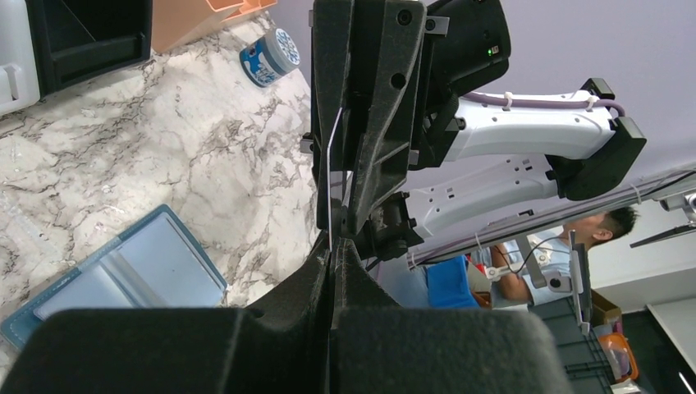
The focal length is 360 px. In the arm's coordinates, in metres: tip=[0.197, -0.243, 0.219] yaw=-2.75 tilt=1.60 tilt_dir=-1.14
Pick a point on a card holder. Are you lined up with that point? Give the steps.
Card holder: pixel (151, 270)
Spot straight below the gripper: (63, 347)
Error right in the picture ≈ 0.028 m
Error up in the picture ≈ 0.067 m
Picture right, in the arm's axes = (cos(yaw), sin(yaw)) = (cos(-2.75), sin(-2.75)) = (-0.924, -0.382)
Picture up, in the arm's axes = (-sin(yaw), cos(yaw)) = (0.382, -0.924)
Move = error right × picture right + error up × picture up = 0.028 × (-0.924, -0.382) + 0.067 × (0.382, -0.924) = (0.000, -0.073) m
New position = tip + move = (0.197, -0.243) + (0.000, -0.073) = (0.197, -0.316) m
Distance to move = √(0.000² + (-0.073)²) = 0.073 m
Lined up (within 0.02 m)? 0.073 ≥ 0.02, so no
